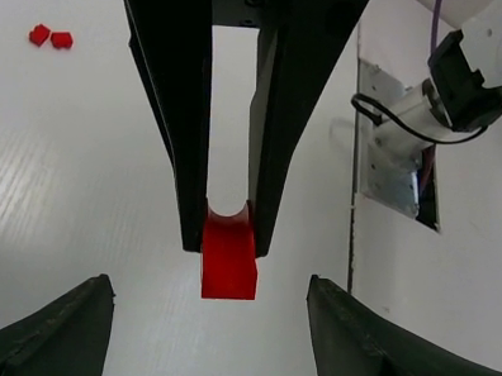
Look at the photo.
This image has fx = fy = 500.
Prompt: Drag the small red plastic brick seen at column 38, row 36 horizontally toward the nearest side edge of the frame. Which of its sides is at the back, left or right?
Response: right

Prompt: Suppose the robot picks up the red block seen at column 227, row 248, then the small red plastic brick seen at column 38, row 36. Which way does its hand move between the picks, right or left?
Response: left

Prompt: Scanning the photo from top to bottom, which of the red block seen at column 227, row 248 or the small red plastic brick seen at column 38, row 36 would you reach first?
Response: the small red plastic brick

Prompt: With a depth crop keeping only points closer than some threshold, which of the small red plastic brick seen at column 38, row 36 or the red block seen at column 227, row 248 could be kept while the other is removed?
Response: the red block

